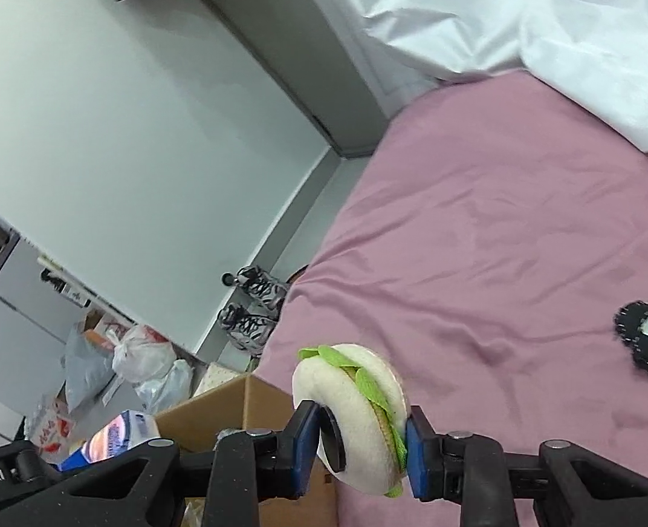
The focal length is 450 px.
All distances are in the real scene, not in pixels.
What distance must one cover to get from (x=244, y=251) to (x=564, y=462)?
57.11 inches

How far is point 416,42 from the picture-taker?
1.774 ft

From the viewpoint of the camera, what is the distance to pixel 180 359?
53.43 inches

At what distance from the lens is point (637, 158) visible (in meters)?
0.29

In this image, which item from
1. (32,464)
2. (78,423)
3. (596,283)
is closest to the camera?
(32,464)

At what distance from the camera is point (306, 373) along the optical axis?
14.3 centimetres

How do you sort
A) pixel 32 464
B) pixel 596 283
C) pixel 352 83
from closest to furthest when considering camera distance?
pixel 32 464 → pixel 596 283 → pixel 352 83

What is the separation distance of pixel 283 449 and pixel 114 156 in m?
1.31

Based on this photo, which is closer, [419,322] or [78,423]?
[419,322]

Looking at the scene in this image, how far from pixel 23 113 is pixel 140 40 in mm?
418

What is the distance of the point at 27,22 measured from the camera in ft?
3.16

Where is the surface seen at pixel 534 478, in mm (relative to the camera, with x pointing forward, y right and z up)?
(79, 43, -44)

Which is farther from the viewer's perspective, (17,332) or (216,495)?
(17,332)

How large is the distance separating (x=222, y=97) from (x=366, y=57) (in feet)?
2.61

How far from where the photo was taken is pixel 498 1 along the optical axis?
509 mm

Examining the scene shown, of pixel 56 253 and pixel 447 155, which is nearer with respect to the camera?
pixel 447 155

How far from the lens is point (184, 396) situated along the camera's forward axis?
133.5 centimetres

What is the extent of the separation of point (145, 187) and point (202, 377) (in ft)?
2.02

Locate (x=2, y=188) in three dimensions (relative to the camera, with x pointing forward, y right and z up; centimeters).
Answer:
(101.2, -89.5, 22.8)

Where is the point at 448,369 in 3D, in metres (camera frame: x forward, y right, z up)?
(0.301, 0.087, -0.073)

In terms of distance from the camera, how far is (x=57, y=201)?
1.11 m

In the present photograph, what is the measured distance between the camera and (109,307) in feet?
4.69

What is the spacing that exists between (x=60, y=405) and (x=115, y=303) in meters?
1.10
